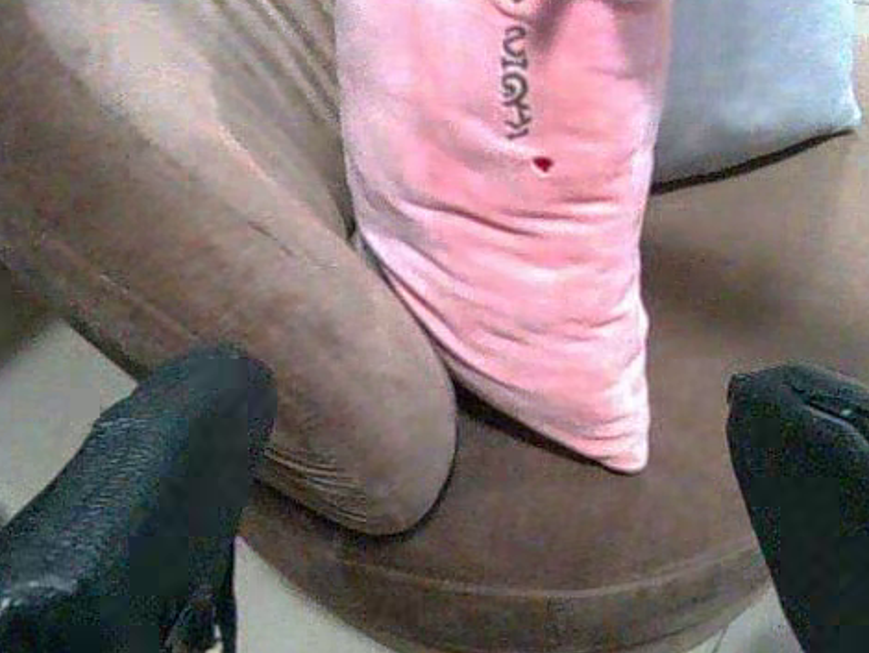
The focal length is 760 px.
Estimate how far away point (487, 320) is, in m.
0.456
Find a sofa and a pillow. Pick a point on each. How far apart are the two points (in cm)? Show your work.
Sofa: at (113, 184), depth ≈ 37.5 cm
Pillow: at (509, 184), depth ≈ 40.5 cm
Offset in the image plane ≈ 20.0 cm
Depth offset = 40.5 - 37.5 = 3.0 cm
Distance = √(offset in the image plane² + depth offset²) = √(20.0² + 3.0²) = 20.2 cm
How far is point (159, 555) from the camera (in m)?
0.067
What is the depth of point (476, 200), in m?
0.418
